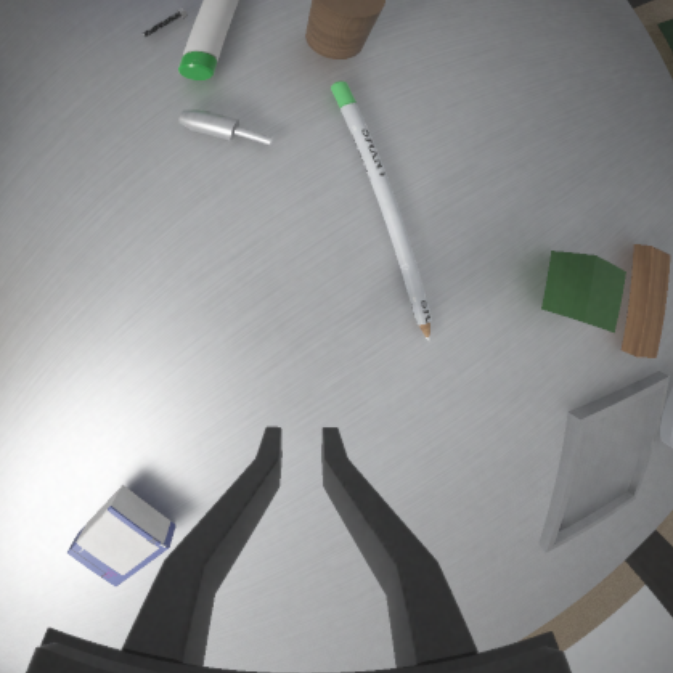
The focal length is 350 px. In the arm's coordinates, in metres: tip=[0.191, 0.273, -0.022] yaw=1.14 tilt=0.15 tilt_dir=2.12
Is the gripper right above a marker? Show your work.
Marker: pixel (208, 39)
Where the gripper would land: (293, 394)
Gap right in the image ≈ -0.038 m
Gap up in the image ≈ 0.176 m
Image right, in the arm's axes = (cos(yaw), sin(yaw)) = (cos(1.14), sin(1.14)) = (0.418, 0.909)
Image up, in the arm's axes = (-sin(yaw), cos(yaw)) = (-0.909, 0.418)
Move = gap right * image right + gap up * image up = -0.038 * (0.418, 0.909) + 0.176 * (-0.909, 0.418) = (-0.176, 0.039) m
New position = tip + move = (0.191, 0.273) + (-0.176, 0.039) = (0.015, 0.312) m
Distance to move = sqrt((-0.176)^2 + 0.039^2) = 0.180 m
Lined up (within 0.02 m)? 0.180 >= 0.02, so no
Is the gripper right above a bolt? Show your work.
Bolt: pixel (166, 21)
Where the gripper would land: (293, 394)
Gap right in the image ≈ -0.062 m
Gap up in the image ≈ 0.203 m
Image right, in the arm's axes = (cos(yaw), sin(yaw)) = (cos(1.14), sin(1.14)) = (0.418, 0.909)
Image up, in the arm's axes = (-sin(yaw), cos(yaw)) = (-0.909, 0.418)
Move = gap right * image right + gap up * image up = -0.062 * (0.418, 0.909) + 0.203 * (-0.909, 0.418) = (-0.210, 0.028) m
New position = tip + move = (0.191, 0.273) + (-0.210, 0.028) = (-0.019, 0.301) m
Distance to move = sqrt((-0.210)^2 + 0.028^2) = 0.212 m
Lined up (within 0.02 m)? 0.212 >= 0.02, so no
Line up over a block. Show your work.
Block: pixel (583, 289)
Where the gripper would land: (293, 394)
Gap right in the image ≈ 0.150 m
Gap up in the image ≈ 0.066 m
Image right, in the arm's axes = (cos(yaw), sin(yaw)) = (cos(1.14), sin(1.14)) = (0.418, 0.909)
Image up, in the arm's axes = (-sin(yaw), cos(yaw)) = (-0.909, 0.418)
Move = gap right * image right + gap up * image up = 0.150 * (0.418, 0.909) + 0.066 * (-0.909, 0.418) = (0.003, 0.164) m
New position = tip + move = (0.191, 0.273) + (0.003, 0.164) = (0.194, 0.437) m
Distance to move = sqrt(0.003^2 + 0.164^2) = 0.164 m
Lined up before the move (within 0.02 m)? 0.164 >= 0.02, so no
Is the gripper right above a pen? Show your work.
Pen: pixel (386, 204)
Where the gripper would land: (293, 394)
Gap right in the image ≈ 0.042 m
Gap up in the image ≈ 0.094 m
Image right, in the arm's axes = (cos(yaw), sin(yaw)) = (cos(1.14), sin(1.14)) = (0.418, 0.909)
Image up, in the arm's axes = (-sin(yaw), cos(yaw)) = (-0.909, 0.418)
Move = gap right * image right + gap up * image up = 0.042 * (0.418, 0.909) + 0.094 * (-0.909, 0.418) = (-0.068, 0.077) m
New position = tip + move = (0.191, 0.273) + (-0.068, 0.077) = (0.123, 0.350) m
Distance to move = sqrt((-0.068)^2 + 0.077^2) = 0.103 m
Lined up (within 0.02 m)? 0.103 >= 0.02, so no
